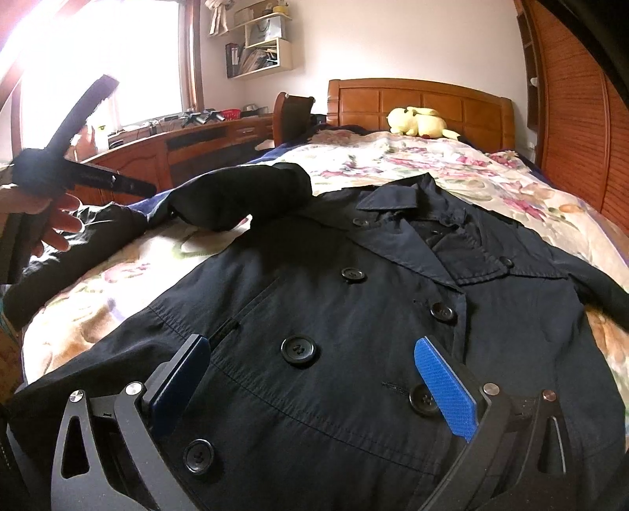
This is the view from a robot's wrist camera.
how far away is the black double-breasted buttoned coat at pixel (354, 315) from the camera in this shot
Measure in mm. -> The black double-breasted buttoned coat at pixel (354, 315) sits about 216 millimeters away.
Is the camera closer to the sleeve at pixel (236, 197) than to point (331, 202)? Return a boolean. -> True
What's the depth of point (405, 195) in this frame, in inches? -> 17.3 inches from the camera.
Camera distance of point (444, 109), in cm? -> Point (444, 109) sits about 129.5 centimeters away.
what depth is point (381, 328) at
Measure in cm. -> About 20.0 centimeters.
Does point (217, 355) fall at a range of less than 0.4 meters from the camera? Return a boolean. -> True
